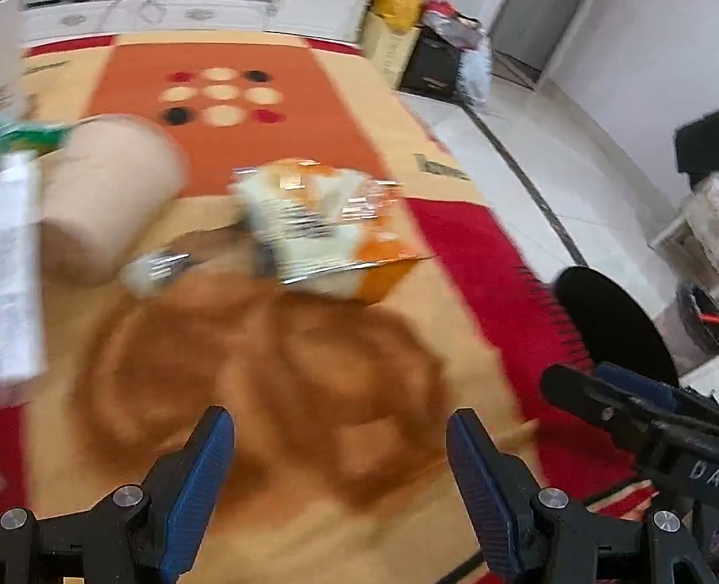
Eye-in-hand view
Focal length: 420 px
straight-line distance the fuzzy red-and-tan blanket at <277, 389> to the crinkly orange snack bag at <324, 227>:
8.2 cm
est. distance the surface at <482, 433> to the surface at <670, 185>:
289.0 cm
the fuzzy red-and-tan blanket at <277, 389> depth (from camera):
19.5 cm
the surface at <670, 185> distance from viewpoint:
207.1 cm
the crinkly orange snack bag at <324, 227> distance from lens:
20.3 cm
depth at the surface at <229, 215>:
25.5 cm
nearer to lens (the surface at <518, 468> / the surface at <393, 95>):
the surface at <518, 468>
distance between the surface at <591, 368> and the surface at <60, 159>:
37.6 cm
